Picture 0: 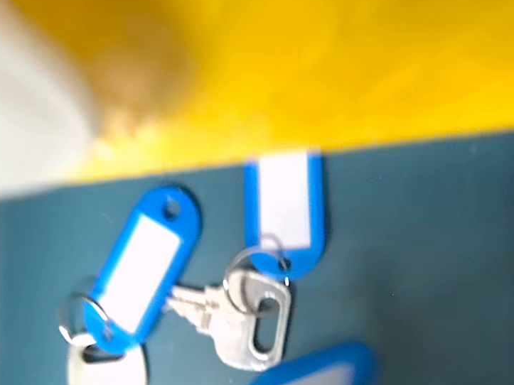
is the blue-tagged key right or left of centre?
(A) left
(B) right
(A) left
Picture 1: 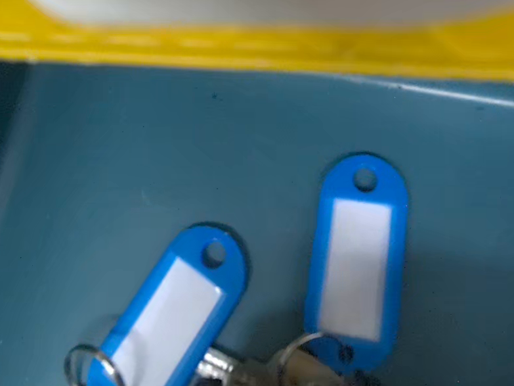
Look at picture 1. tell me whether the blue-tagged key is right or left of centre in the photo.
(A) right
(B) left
(A) right
